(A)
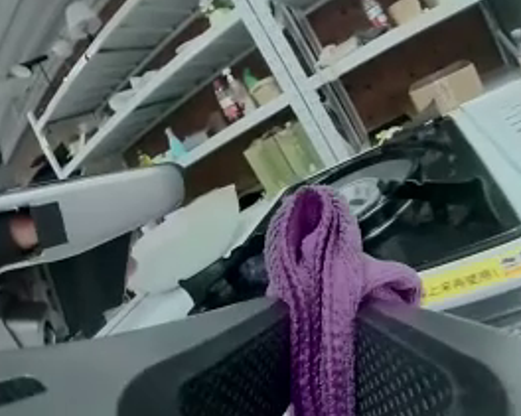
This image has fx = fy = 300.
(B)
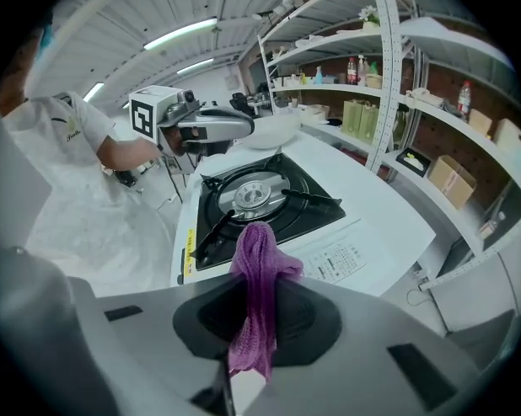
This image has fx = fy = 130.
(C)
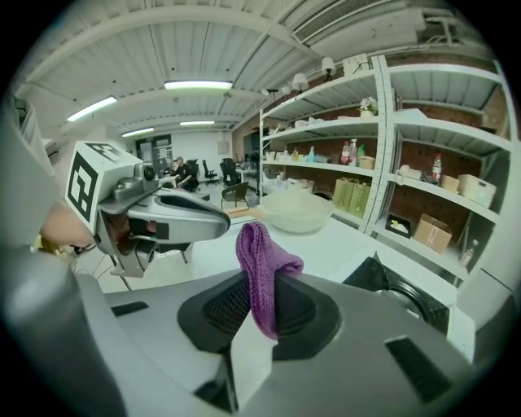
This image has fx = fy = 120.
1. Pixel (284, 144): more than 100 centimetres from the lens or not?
yes
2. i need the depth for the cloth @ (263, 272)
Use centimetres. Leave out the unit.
8.7
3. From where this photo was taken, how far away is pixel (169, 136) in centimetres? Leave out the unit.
440.7
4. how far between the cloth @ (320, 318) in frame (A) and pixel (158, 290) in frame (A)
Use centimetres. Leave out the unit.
51.4
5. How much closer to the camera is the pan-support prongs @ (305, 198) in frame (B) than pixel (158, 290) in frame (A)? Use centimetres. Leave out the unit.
37.2
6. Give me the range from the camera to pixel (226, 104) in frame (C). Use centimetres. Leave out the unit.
315.6
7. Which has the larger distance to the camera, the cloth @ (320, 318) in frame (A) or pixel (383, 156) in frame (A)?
pixel (383, 156) in frame (A)
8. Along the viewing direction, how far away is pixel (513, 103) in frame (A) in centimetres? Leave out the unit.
18.1
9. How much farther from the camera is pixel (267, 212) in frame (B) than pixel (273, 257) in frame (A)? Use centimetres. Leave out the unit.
7.6
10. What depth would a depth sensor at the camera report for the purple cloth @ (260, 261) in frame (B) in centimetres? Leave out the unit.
9.3
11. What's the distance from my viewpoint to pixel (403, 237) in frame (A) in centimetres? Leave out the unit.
14.5
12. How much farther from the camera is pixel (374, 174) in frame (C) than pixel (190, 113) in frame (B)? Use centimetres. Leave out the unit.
57.8
